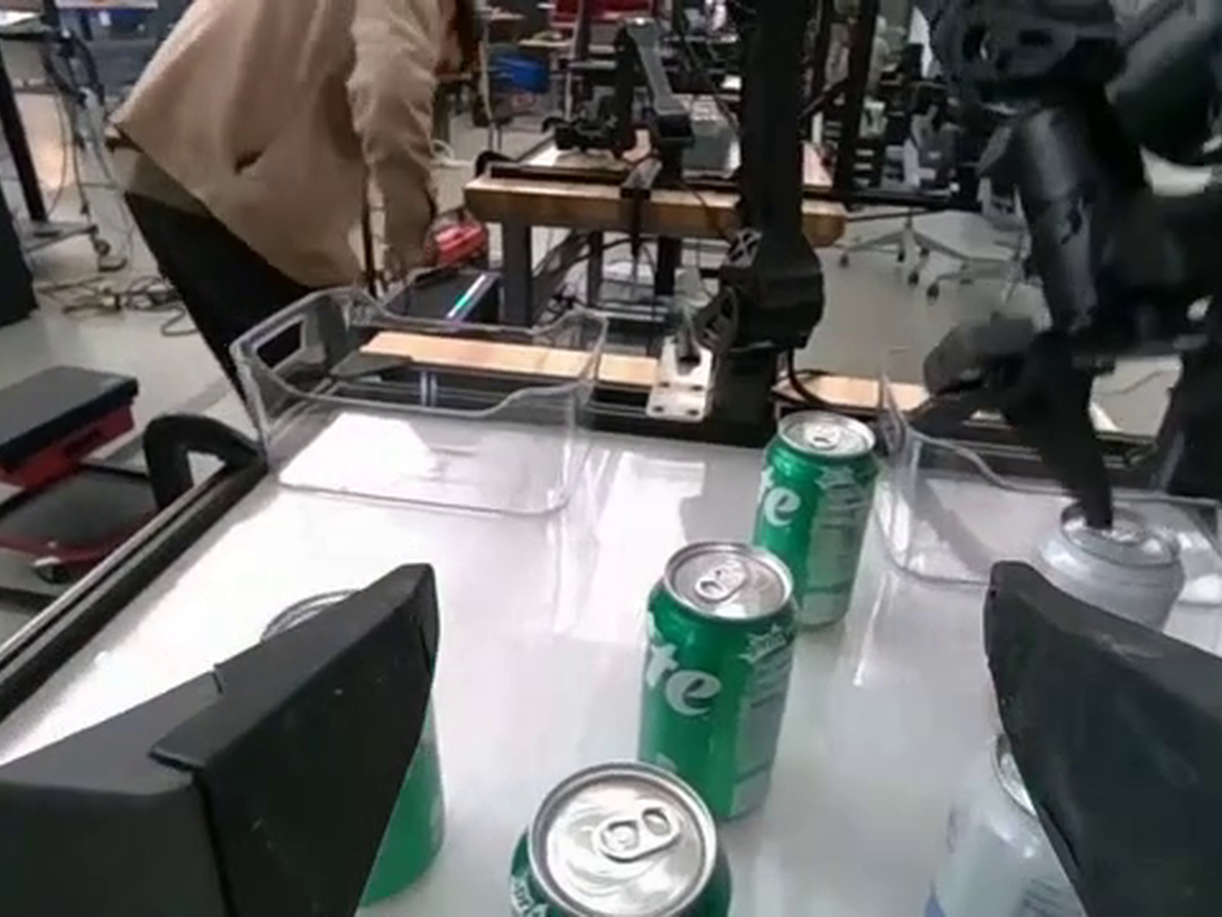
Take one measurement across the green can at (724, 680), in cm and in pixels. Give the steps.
Actual size: about 6.2 cm
Edge pixels: (642, 674), (787, 685)
Apparent size = sqrt((787 - 642)^2 + (685 - 674)^2) = 145 px
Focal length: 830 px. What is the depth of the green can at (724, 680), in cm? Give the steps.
Distance from the camera = focal length * actual size / apparent size = 830 * 6.2 / 145 = 35.5 cm
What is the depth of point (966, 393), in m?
0.416
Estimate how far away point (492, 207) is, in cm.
182.4
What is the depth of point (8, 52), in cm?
434.5
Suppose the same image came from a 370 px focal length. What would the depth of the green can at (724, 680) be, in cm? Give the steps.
Distance from the camera = focal length * actual size / apparent size = 370 * 6.2 / 145 = 15.8 cm
